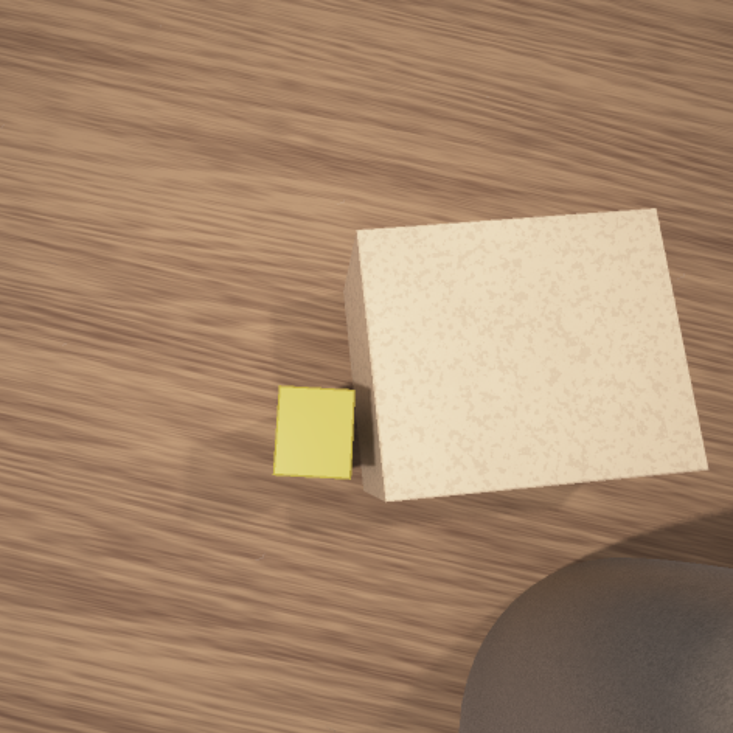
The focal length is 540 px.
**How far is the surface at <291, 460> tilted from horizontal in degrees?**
0 deg

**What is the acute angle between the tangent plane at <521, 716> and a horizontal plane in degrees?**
87 deg

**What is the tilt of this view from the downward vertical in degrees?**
12 deg

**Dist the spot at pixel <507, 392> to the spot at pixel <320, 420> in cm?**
8.6 cm

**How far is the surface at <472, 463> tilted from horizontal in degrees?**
0 deg

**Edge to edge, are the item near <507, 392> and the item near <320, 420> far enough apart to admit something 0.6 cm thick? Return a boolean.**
True

